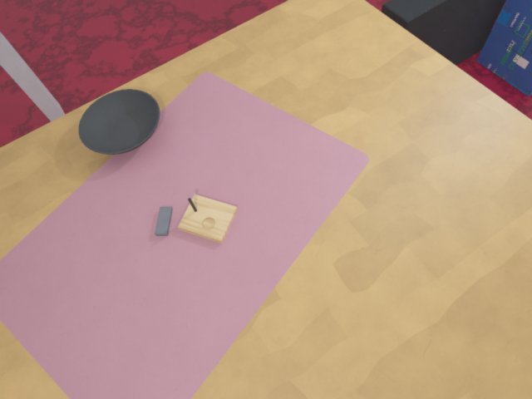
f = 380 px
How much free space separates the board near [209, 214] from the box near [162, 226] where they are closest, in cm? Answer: 1.7
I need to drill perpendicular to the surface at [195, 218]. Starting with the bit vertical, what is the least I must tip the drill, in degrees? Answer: 0
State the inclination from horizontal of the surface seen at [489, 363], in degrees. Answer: 0
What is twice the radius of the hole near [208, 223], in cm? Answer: 2.3
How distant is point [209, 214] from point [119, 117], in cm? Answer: 31.7
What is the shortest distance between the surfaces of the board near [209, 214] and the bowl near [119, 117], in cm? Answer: 14.6
